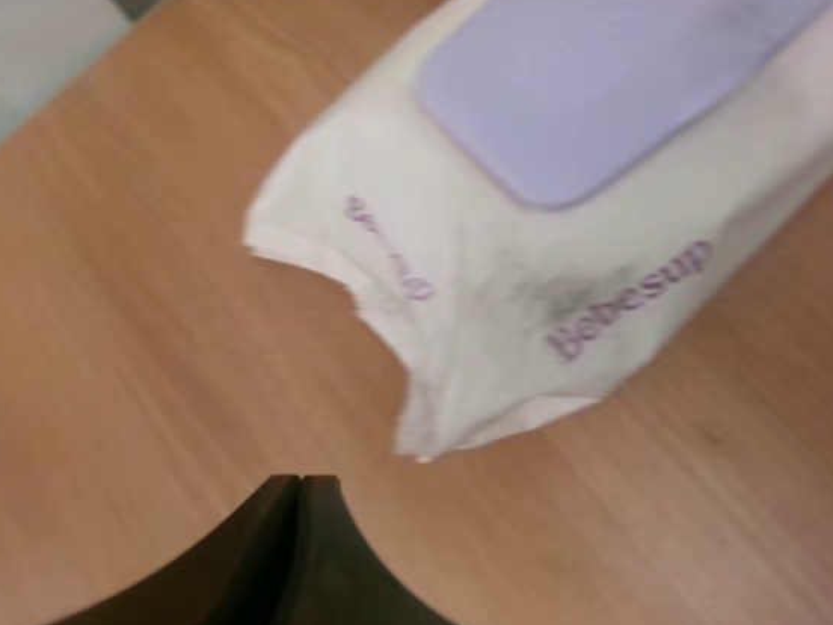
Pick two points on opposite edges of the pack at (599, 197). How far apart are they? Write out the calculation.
Actual size ~ 12.1 cm
Endpoints: (429, 15), (700, 305)
Size in the image = sqrt((700 - 429)**2 + (305 - 15)**2) = 397 px
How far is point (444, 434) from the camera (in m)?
0.172
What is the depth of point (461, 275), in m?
0.167
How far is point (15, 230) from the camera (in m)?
0.294
